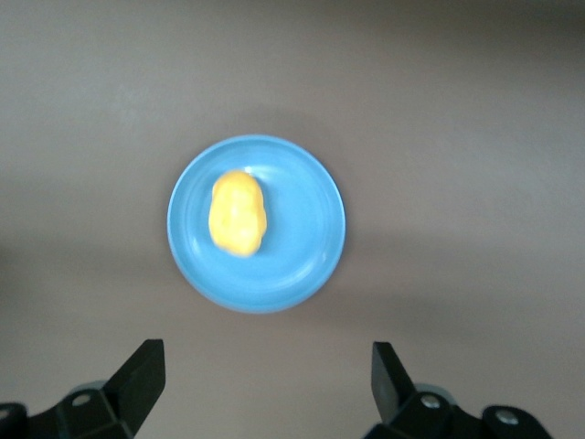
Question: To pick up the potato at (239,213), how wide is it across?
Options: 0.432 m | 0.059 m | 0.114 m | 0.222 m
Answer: 0.059 m

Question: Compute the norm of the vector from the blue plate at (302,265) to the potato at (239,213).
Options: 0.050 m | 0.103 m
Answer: 0.103 m

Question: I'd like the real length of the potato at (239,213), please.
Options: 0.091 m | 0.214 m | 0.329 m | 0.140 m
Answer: 0.091 m

